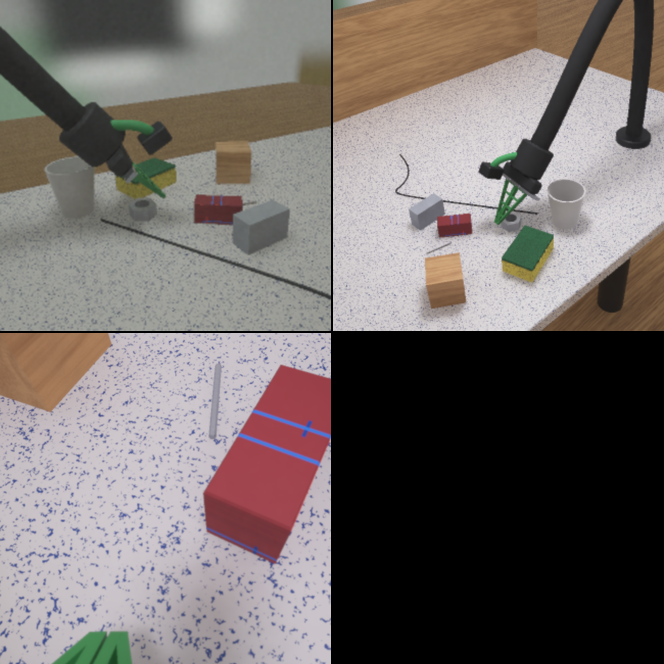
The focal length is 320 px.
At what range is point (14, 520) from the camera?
0.147m

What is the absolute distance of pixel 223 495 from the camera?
99 millimetres

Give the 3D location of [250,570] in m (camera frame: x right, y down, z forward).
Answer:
(0.033, 0.028, 0.119)

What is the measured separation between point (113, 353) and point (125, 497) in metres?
0.105

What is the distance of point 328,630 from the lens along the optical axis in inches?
4.12

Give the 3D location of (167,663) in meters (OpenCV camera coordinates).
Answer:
(0.001, 0.056, 0.109)

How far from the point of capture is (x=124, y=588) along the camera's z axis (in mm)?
124

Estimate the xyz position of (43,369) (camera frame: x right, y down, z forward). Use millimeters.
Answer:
(-60, -65, 165)

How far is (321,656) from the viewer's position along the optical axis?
0.101m

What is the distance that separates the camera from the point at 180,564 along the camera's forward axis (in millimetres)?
125

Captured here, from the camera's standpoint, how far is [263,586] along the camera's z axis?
0.116 metres

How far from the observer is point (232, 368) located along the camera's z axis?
0.177 metres

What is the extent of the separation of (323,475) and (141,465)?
0.084m

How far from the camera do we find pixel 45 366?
0.544 ft
